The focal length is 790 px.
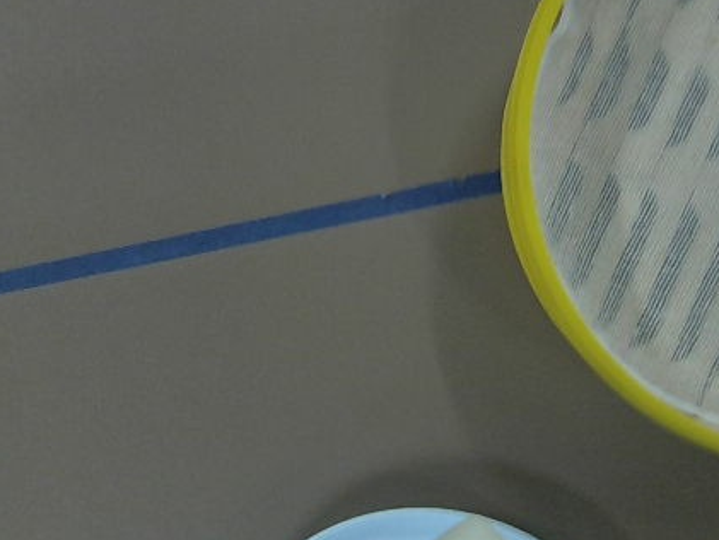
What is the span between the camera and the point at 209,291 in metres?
0.355

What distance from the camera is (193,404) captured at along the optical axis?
359mm

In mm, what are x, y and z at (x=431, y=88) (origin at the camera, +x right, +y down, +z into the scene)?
(31, -77, 335)

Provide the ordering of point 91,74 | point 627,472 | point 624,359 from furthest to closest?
point 91,74 → point 627,472 → point 624,359

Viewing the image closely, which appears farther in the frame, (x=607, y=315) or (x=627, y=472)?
(x=627, y=472)

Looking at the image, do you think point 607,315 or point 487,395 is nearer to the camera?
point 607,315

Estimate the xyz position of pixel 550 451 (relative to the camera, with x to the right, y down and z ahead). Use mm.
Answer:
(81, 77, 333)

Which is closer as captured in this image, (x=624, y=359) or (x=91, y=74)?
(x=624, y=359)

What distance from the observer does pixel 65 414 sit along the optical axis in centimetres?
36.9

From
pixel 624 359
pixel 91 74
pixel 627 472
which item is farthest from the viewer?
pixel 91 74

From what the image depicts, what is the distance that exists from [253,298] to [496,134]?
0.417ft

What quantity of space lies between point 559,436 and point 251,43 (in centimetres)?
21.4

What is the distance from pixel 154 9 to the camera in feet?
1.156

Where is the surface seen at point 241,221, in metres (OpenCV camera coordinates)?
(-0.052, -0.021, 0.351)

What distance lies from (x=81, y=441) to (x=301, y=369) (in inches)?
4.27

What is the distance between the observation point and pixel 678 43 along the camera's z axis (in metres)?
0.293

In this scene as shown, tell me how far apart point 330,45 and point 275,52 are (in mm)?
24

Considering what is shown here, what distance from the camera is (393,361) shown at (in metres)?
0.343

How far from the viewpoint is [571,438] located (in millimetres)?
331

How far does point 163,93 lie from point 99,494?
184 millimetres

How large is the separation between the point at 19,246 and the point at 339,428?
167 mm

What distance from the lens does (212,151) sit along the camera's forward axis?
352mm

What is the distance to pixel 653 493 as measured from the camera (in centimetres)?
32.7
